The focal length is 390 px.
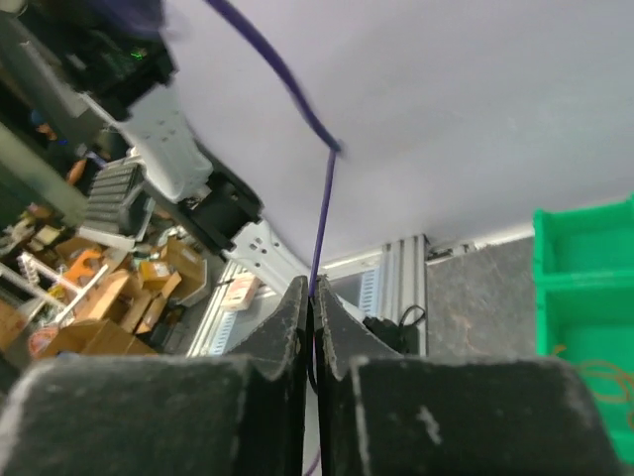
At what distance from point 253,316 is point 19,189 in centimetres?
454.0

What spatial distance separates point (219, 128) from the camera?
69.9cm

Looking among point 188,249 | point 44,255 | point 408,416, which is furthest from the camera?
point 44,255

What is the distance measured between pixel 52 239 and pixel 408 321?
4.531 metres

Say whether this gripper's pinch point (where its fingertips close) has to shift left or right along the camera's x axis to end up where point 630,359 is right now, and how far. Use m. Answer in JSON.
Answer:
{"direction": "right", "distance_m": 0.361}

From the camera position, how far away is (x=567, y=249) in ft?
1.888

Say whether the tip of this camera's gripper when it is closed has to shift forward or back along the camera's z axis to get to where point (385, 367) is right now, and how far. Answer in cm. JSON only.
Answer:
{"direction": "back", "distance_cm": 11.6}

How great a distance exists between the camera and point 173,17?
57.9 centimetres

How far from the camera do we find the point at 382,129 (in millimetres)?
639

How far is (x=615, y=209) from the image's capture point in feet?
1.761

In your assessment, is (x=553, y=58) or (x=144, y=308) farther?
(x=144, y=308)

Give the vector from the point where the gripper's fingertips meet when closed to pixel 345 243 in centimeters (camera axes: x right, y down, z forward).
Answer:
(6.7, -0.8, 68.6)

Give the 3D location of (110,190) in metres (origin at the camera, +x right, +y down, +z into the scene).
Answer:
(-0.430, -0.100, 0.807)

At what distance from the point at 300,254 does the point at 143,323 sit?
2.059 meters

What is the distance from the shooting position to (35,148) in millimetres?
4217

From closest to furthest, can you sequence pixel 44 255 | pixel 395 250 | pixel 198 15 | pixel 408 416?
pixel 408 416
pixel 198 15
pixel 395 250
pixel 44 255

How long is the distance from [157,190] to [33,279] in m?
3.169

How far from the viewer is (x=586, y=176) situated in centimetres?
62.5

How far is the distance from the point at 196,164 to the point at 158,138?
8.2 cm

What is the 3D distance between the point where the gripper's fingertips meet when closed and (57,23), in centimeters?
22.2

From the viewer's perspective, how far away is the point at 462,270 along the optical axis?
66.3 cm

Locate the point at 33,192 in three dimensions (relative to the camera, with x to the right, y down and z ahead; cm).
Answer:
(-311.4, -50.4, 422.8)

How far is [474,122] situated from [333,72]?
23.2 cm

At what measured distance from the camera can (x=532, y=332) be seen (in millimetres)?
522

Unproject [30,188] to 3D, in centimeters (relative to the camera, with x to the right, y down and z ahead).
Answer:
(-313.7, -54.6, 421.4)

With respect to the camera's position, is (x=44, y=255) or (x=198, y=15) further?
(x=44, y=255)

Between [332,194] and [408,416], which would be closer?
[408,416]
